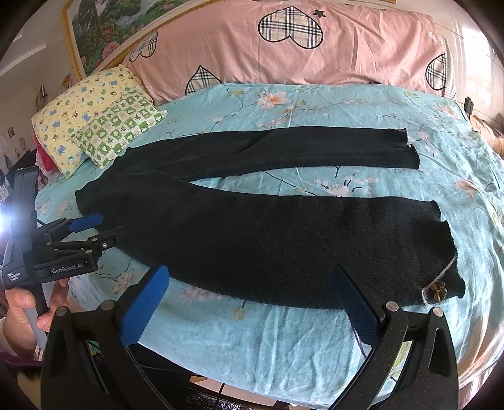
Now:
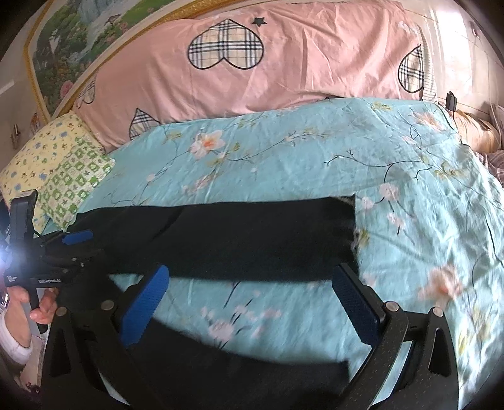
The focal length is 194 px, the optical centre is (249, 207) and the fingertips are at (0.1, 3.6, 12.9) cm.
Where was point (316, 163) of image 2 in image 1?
[371, 116]
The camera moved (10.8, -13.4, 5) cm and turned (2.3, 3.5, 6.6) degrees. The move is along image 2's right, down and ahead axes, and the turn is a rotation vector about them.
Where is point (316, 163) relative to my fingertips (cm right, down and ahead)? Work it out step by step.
Same point in image 1: (371, 116)
Lens distortion: too large to triangulate
Depth by eye ≈ 28.4 cm
Right of the camera ≈ 10.3 cm
Down from the camera ≈ -6.8 cm
Offset = (right, down, depth) − fingertips = (10.3, -6.8, 28.4) − (0.1, 3.6, 12.9) = (10.2, -10.4, 15.5) cm
Between the fingers? no
